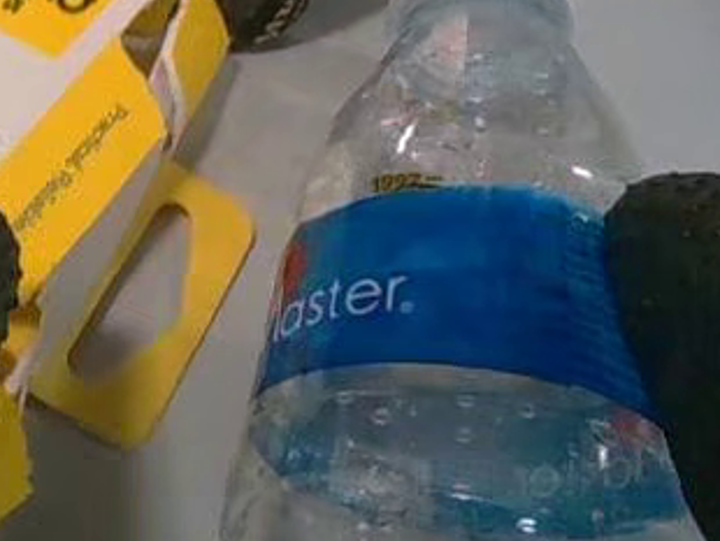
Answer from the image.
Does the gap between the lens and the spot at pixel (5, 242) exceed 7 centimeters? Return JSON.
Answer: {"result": true}
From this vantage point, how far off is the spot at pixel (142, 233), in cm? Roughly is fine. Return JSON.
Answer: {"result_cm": 16}
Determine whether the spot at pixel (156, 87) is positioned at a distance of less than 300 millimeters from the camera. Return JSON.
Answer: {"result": true}
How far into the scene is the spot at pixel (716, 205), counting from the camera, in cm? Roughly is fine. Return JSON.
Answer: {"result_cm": 9}
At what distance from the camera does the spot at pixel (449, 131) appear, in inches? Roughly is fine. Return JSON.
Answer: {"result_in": 5}
